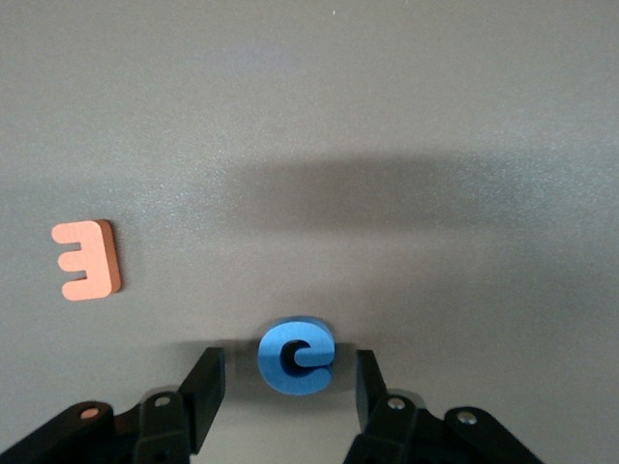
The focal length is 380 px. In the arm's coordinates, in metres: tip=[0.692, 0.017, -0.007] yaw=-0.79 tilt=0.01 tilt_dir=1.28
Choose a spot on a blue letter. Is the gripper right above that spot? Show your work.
Blue letter: at (294, 358)
Going straight down, the gripper lands at: (288, 377)
Gap right in the image ≈ 0.003 m
Gap up in the image ≈ 0.011 m
Image right, in the arm's axes = (cos(yaw), sin(yaw)) = (cos(-0.79), sin(-0.79)) = (0.704, -0.710)
Image up, in the arm's axes = (-sin(yaw), cos(yaw)) = (0.710, 0.704)
Move = gap right × image right + gap up × image up = 0.003 × (0.704, -0.710) + 0.011 × (0.710, 0.704) = (0.010, 0.006) m
Goal = tip + move = (0.692, 0.017) + (0.010, 0.006) = (0.702, 0.023) m
Distance to move = √(0.010² + 0.006²) = 0.012 m
Lined up (within 0.02 m)? 0.012 < 0.02, so yes
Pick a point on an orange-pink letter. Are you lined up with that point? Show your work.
Orange-pink letter: at (89, 259)
Going straight down, the gripper lands at: (288, 377)
Gap right in the image ≈ -0.078 m
Gap up in the image ≈ 0.056 m
Image right, in the arm's axes = (cos(yaw), sin(yaw)) = (cos(-0.79), sin(-0.79)) = (0.704, -0.710)
Image up, in the arm's axes = (-sin(yaw), cos(yaw)) = (0.710, 0.704)
Move = gap right × image right + gap up × image up = -0.078 × (0.704, -0.710) + 0.056 × (0.710, 0.704) = (-0.015, 0.095) m
Goal = tip + move = (0.692, 0.017) + (-0.015, 0.095) = (0.677, 0.112) m
Distance to move = √((-0.015)² + 0.095²) = 0.096 m
Lined up (within 0.02 m)? 0.096 ≥ 0.02, so no
